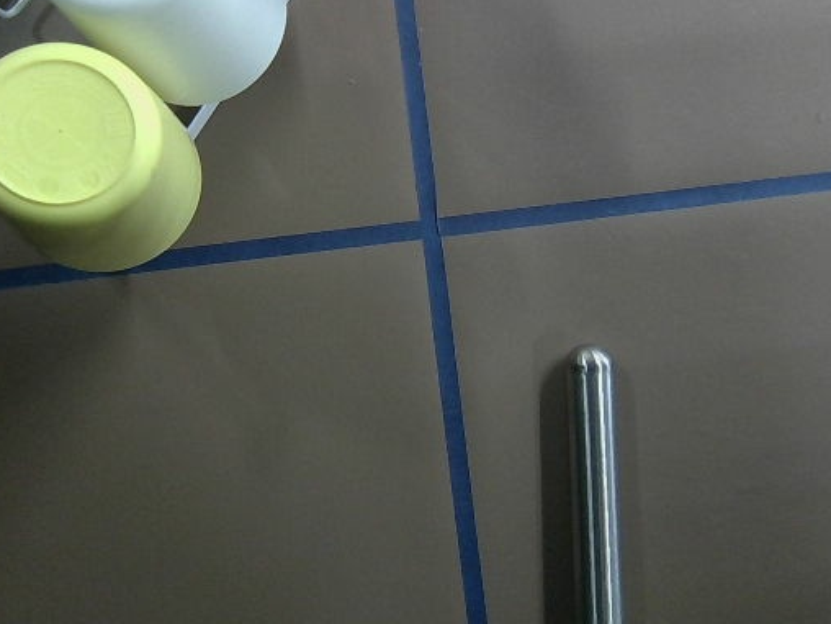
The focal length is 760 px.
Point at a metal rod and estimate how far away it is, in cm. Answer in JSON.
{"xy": [597, 567], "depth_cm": 36.6}
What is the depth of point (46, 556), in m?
0.378
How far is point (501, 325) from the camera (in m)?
0.387
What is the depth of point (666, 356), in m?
0.388
